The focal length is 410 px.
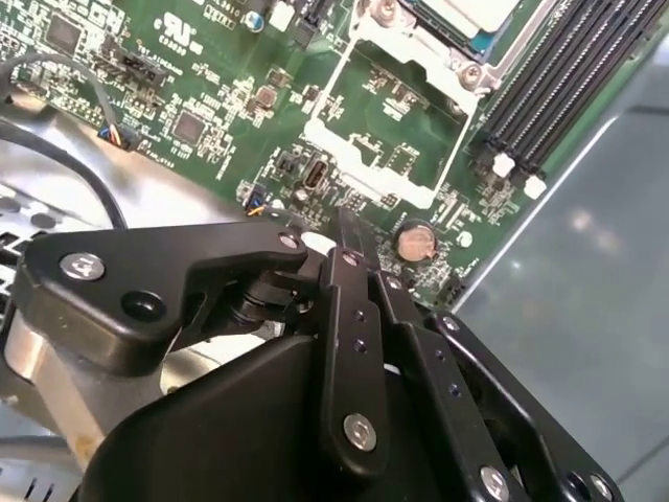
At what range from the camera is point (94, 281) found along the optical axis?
0.07m

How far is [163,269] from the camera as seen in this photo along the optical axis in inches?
3.04

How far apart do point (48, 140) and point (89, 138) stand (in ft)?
0.06

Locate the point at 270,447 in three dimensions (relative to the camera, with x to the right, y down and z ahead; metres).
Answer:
(-0.010, 0.030, 0.062)

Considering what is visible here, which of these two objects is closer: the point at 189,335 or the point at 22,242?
the point at 189,335

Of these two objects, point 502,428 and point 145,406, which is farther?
point 502,428

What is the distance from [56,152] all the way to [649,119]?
0.862 feet

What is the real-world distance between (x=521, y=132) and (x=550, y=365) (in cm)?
10.8

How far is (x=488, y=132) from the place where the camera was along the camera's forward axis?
7.70 inches

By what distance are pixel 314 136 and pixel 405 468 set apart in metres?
0.12

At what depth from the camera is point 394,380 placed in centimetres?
9.1

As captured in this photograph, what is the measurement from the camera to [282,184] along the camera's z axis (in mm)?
200

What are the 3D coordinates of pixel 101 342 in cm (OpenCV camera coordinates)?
(-3.4, 1.4, 6.1)

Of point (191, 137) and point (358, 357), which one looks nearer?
point (358, 357)

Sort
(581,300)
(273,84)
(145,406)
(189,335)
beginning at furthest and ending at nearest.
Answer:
(273,84) → (581,300) → (189,335) → (145,406)

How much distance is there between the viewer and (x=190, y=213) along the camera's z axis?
218 mm

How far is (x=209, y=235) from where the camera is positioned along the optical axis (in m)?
0.10

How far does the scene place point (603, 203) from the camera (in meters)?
0.18

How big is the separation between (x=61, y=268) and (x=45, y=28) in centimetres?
15.6

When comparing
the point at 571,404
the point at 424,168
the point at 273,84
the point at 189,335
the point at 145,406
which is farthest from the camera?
the point at 424,168

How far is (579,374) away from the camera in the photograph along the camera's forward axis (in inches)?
5.68

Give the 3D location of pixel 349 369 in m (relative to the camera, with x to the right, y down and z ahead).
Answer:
(0.003, 0.022, 0.076)

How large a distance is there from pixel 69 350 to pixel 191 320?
0.03 metres
